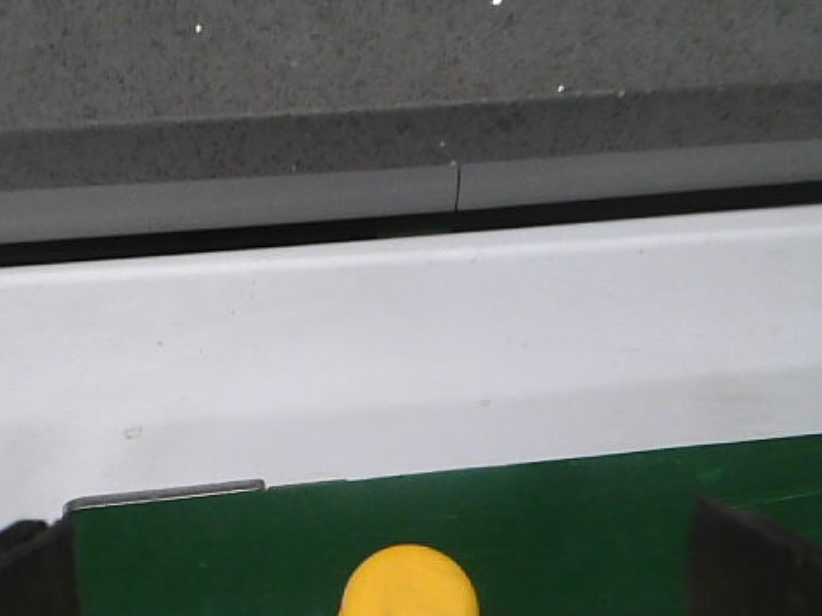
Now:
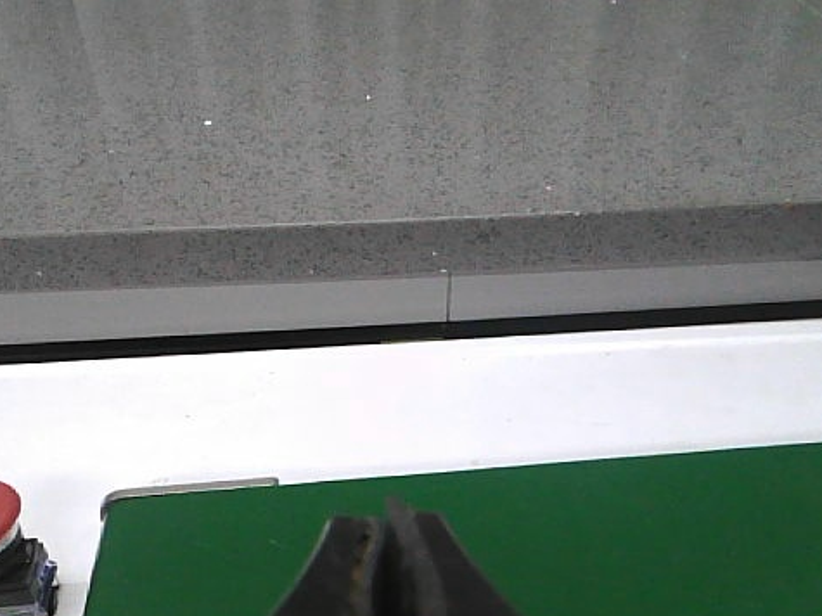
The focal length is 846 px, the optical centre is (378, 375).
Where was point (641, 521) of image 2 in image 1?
[678, 538]
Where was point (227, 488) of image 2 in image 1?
[204, 493]
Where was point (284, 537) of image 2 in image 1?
[271, 560]
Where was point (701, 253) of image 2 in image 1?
[767, 134]
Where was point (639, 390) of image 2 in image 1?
[676, 302]
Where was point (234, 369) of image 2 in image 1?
[210, 276]
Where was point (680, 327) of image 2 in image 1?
[729, 214]
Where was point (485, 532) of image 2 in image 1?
[499, 552]
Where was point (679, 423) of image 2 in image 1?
[720, 347]
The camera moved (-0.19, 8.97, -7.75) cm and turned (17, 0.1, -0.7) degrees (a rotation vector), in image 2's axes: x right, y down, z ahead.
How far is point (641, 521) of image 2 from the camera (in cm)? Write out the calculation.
Match in image 1: (678, 538)
Lens distortion: small
Without the rotation = (678, 538) rotated by (-17, -0.1, 0.7) degrees = (706, 827)
Disparity in y = 827 - 521 = 306 px
Pixels from centre = 827 - 375 = 452 px
Depth = (focal length * move down - pixels from centre * move ahead) / disparity = (846 * 8.97 - 452 * (-7.75)) / 306 = (7588.62 - (-3503)) / 306 = 11091.62 / 306 = 36.2 cm
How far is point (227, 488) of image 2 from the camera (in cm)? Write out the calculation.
Match in image 1: (204, 493)
Lens distortion: small
Without the rotation = (204, 493) rotated by (-17, -0.1, 0.7) degrees = (183, 766)
Disparity in y = 766 - 488 = 278 px
Pixels from centre = 766 - 375 = 391 px
Depth = (focal length * move down - pixels from centre * move ahead) / disparity = (846 * 8.97 - 391 * (-7.75)) / 278 = (7588.62 - (-3030.25)) / 278 = 10618.87 / 278 = 38.2 cm
